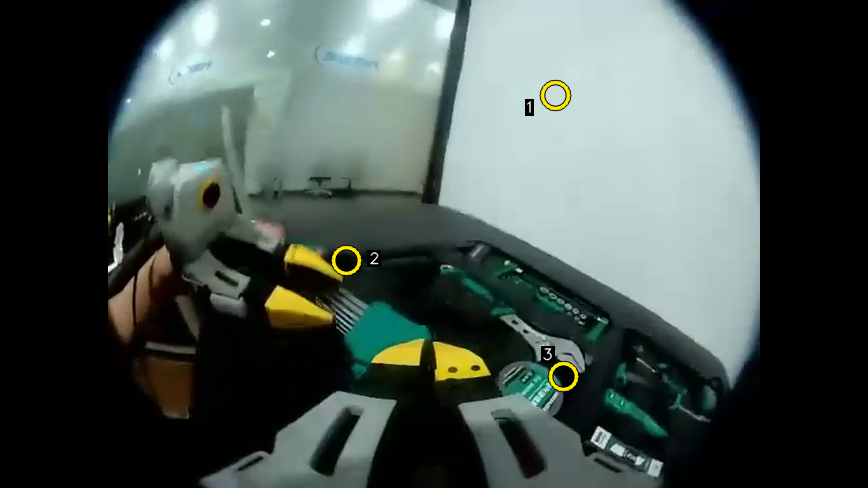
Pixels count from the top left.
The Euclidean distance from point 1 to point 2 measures 63.9 cm.
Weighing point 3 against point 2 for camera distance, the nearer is point 3.
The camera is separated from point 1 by 41.5 cm.
